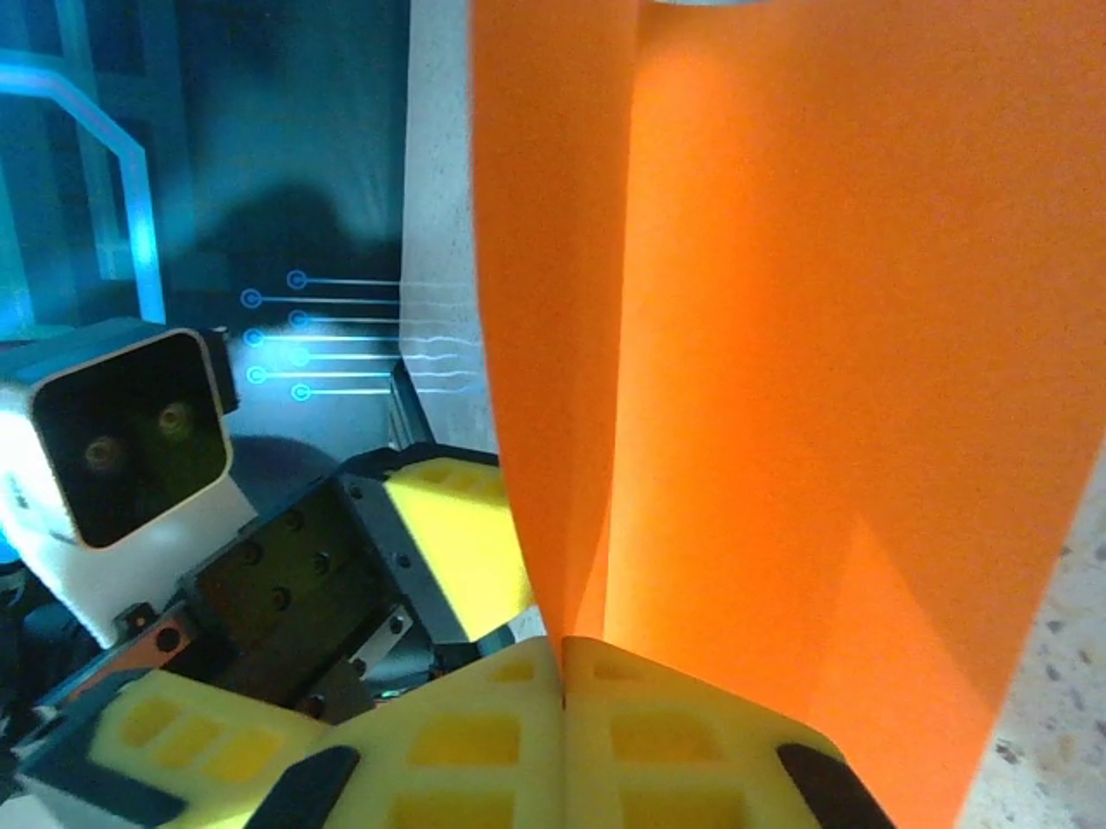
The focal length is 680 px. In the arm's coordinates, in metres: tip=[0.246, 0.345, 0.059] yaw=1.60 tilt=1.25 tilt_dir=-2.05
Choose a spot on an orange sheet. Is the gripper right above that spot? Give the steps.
Orange sheet: pixel (835, 301)
Going straight down, the gripper lands at: (849, 631)
Gap right in the image ≈ 0.003 m
Gap up in the image ≈ 0.053 m
Image right, in the arm's axes = (cos(yaw), sin(yaw)) = (cos(1.60), sin(1.60)) = (-0.029, 1.000)
Image up, in the arm's axes = (-sin(yaw), cos(yaw)) = (-1.000, -0.029)
Move = gap right × image right + gap up × image up = 0.003 × (-0.029, 1.000) + 0.053 × (-1.000, -0.029) = (-0.053, 0.001) m
Goal = tip + move = (0.246, 0.345) + (-0.053, 0.001) = (0.193, 0.346) m
Length of the move = √((-0.053)² + 0.001²) = 0.053 m
Lined up (within 0.02 m)? 0.053 ≥ 0.02, so no
